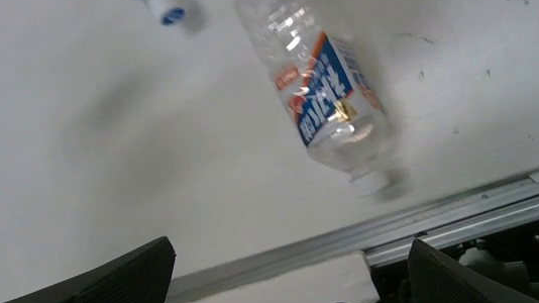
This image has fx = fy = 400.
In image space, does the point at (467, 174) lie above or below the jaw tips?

above

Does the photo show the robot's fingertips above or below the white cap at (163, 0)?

below

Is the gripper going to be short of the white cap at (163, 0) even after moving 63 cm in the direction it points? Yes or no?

no

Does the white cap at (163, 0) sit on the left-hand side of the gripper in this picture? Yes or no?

yes

